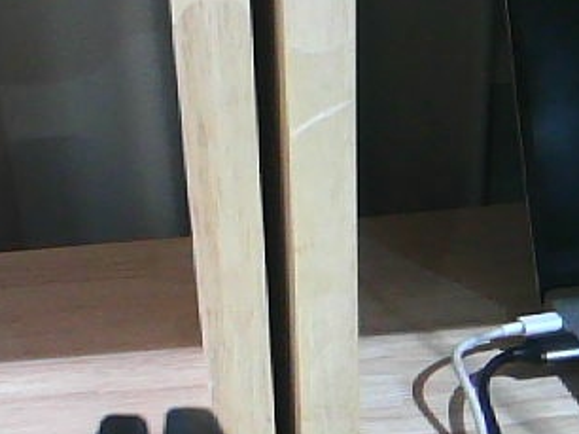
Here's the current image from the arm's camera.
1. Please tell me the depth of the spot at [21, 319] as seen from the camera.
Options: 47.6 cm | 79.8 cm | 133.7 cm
47.6 cm
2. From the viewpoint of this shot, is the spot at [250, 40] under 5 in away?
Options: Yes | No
No
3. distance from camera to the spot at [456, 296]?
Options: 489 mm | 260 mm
489 mm
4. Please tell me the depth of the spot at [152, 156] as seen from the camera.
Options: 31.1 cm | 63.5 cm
63.5 cm
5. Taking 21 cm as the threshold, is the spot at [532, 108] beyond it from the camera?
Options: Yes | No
Yes
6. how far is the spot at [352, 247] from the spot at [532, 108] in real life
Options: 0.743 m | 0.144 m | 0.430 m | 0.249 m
0.249 m
